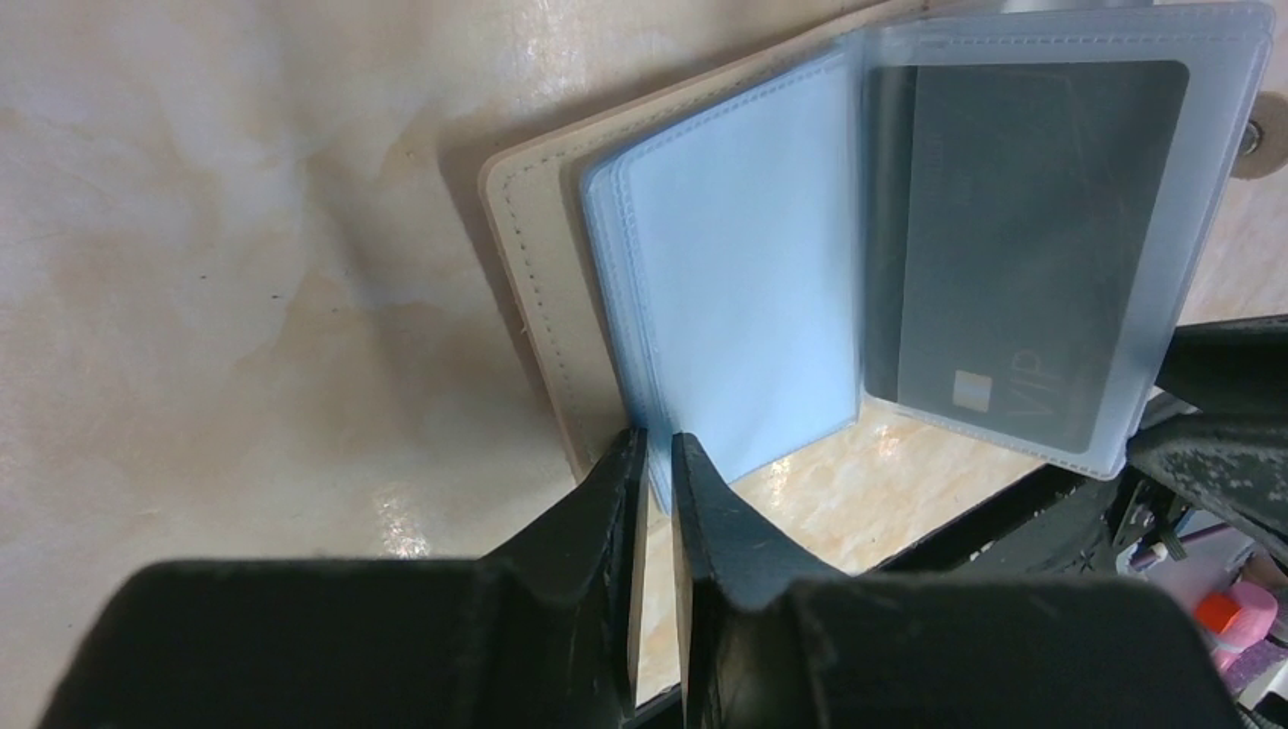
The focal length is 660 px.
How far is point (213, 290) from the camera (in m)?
0.096
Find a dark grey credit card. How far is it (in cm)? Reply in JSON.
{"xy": [1021, 170], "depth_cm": 12.8}
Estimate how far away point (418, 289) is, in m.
0.111
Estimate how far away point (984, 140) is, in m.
0.129
